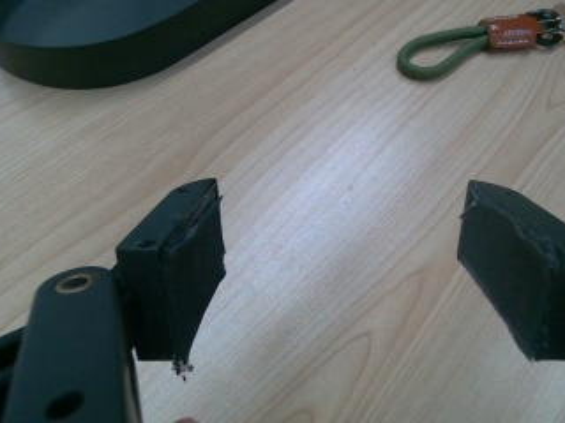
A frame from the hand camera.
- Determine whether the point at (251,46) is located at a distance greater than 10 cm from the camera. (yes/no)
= Yes
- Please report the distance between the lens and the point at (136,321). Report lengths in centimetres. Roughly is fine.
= 8
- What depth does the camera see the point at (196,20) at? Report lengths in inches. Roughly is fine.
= 9
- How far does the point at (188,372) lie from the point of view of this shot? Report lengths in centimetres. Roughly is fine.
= 16
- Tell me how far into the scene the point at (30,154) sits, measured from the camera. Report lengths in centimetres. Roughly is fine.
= 21
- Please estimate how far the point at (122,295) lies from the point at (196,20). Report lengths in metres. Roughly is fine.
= 0.20
